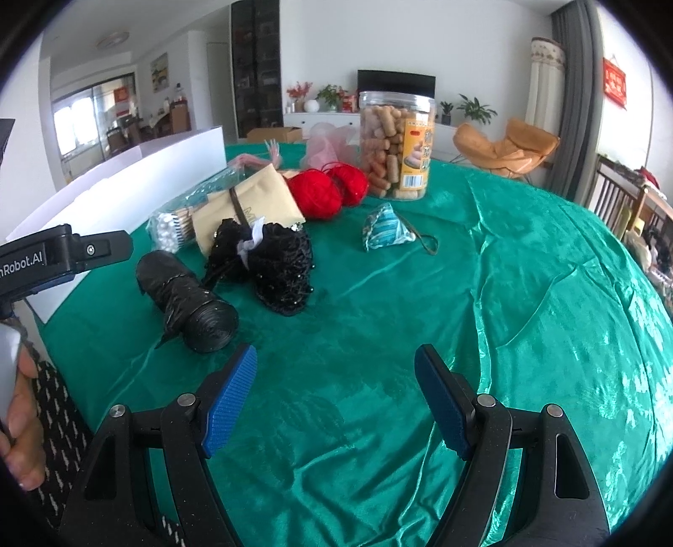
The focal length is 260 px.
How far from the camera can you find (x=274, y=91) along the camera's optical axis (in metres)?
2.63

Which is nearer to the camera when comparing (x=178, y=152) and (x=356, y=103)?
(x=178, y=152)

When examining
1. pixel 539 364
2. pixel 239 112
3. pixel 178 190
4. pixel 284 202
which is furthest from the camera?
pixel 239 112

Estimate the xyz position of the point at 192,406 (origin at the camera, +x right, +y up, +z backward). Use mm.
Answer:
(-44, -40, -65)

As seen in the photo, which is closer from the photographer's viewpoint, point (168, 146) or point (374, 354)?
point (374, 354)

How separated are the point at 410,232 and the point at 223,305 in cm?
19.8

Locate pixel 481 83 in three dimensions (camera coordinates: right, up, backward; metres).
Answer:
(1.568, 2.061, -1.808)

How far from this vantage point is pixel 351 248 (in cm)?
26.1

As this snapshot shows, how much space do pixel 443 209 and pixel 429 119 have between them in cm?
13.0

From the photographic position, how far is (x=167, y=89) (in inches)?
115.63

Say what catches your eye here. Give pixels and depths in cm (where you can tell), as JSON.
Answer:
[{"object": "brown band", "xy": [236, 202]}, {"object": "long white box", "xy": [126, 194], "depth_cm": 26.1}, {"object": "small teal pouch", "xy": [387, 229], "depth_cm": 24.2}]

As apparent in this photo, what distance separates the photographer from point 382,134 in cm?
30.2

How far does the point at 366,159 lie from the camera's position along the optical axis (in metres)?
0.34

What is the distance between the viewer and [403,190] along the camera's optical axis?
13.33 inches

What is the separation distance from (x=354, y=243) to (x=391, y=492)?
0.23 metres

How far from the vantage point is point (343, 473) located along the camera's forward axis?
108mm

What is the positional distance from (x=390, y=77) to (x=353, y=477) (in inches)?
123.38

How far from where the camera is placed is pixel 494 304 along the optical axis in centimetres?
19.8
